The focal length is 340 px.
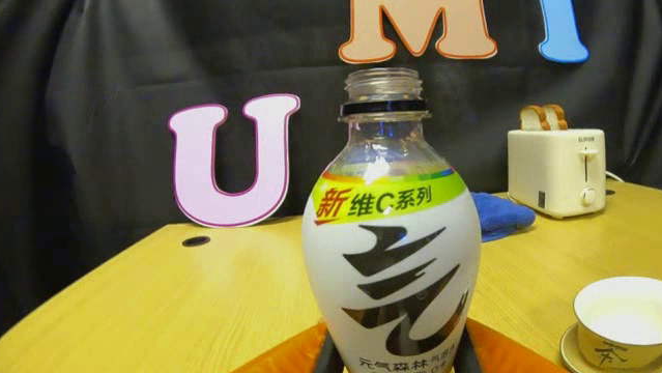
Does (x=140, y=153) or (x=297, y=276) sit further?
(x=140, y=153)

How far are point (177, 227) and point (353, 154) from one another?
2.146 feet

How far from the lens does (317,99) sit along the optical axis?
63.7 centimetres

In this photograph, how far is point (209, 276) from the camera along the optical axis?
0.400 metres

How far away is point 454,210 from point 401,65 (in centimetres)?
61.9

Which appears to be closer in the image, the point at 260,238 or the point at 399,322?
the point at 399,322

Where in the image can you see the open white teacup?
(635,319)

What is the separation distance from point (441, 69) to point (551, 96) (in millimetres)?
280

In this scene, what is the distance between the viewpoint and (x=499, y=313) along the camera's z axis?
23.6 cm

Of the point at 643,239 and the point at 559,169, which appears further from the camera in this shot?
the point at 559,169

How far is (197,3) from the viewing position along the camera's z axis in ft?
1.916

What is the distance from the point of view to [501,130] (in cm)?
64.2

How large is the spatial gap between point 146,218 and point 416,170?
71.9cm

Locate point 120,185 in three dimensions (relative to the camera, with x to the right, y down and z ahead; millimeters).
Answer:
(-466, 1, 620)

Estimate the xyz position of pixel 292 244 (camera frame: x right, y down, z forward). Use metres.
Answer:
(-0.062, 0.101, 0.510)

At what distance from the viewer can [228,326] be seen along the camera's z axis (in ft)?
0.903

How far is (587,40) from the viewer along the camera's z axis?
555mm

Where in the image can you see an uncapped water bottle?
[392, 267]

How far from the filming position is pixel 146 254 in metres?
0.488
